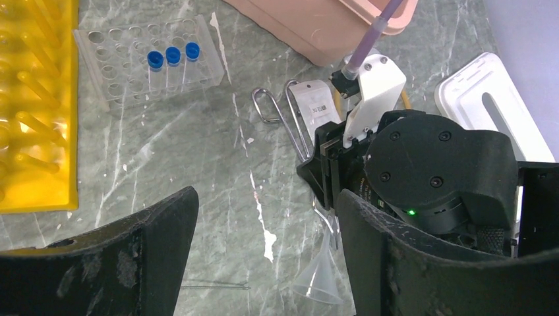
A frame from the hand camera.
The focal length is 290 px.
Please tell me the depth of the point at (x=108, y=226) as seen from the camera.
0.093 m

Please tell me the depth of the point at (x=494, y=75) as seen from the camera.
0.552 m

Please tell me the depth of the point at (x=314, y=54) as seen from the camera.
0.388 m

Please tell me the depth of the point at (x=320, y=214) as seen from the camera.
0.380 m

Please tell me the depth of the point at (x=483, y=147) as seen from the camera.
0.139 m

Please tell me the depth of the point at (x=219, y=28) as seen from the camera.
0.370 m

